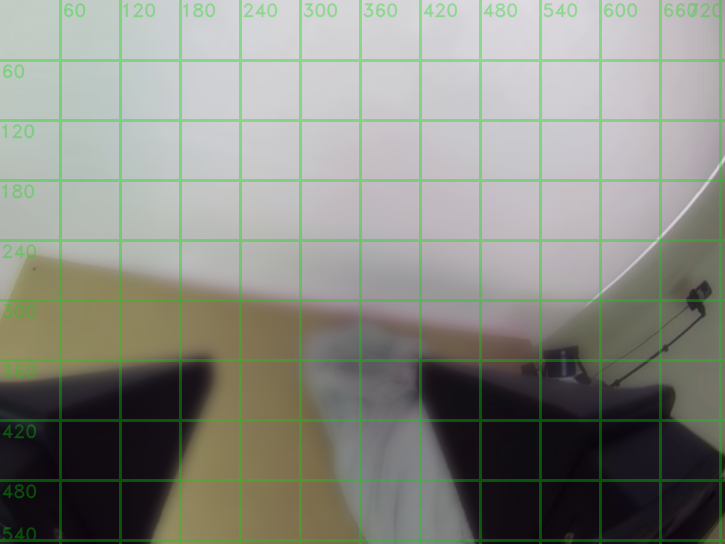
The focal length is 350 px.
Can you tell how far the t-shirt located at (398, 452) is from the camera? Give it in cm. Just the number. 49.3
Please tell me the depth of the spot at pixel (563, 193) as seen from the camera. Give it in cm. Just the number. 55.3
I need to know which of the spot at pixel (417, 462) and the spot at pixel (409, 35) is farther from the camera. spot at pixel (417, 462)
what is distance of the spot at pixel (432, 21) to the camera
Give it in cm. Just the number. 29.1
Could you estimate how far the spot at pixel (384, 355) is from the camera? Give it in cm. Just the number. 62.8
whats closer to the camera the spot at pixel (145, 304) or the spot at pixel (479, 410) spot at pixel (479, 410)
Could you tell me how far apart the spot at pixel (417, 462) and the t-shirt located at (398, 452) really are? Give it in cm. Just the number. 3.8
